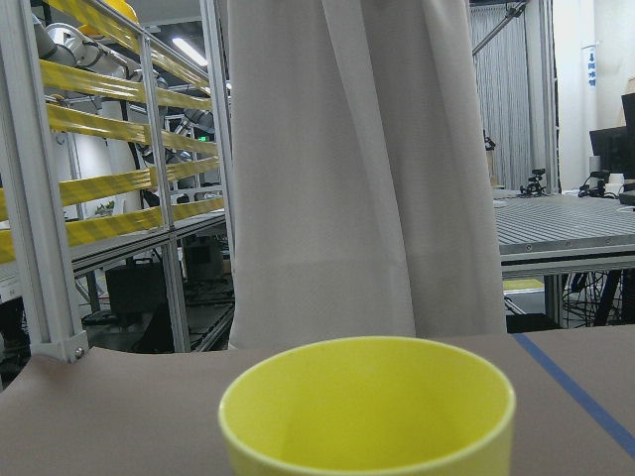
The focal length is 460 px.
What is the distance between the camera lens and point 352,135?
0.926 meters

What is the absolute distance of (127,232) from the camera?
5.999 ft

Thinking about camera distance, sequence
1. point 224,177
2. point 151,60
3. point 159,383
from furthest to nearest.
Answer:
1. point 151,60
2. point 224,177
3. point 159,383

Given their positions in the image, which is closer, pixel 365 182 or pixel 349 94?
pixel 349 94

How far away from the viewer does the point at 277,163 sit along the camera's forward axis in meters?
0.960

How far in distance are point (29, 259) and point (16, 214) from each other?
3.8 centimetres

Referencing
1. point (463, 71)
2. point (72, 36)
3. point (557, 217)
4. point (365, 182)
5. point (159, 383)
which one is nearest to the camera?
point (159, 383)

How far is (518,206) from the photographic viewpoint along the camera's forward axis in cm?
167.1

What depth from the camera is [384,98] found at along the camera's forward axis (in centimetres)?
93.0

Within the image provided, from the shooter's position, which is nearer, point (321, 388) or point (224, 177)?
point (321, 388)

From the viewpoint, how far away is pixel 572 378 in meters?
0.301

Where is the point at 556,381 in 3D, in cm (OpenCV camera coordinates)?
(15.6, 9.2, 30.0)

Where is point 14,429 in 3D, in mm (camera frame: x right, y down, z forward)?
(-197, 124, 297)

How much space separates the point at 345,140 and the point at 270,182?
7.02 inches

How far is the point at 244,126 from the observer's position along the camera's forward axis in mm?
935

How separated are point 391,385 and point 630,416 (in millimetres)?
172

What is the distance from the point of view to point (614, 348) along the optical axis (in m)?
0.338

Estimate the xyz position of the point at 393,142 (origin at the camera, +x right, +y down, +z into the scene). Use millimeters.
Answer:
(155, -199, 939)

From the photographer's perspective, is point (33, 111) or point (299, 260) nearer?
point (33, 111)

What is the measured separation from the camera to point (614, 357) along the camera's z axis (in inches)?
12.82

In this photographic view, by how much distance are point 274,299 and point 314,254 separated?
0.128 meters

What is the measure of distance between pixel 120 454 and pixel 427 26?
2.799ft
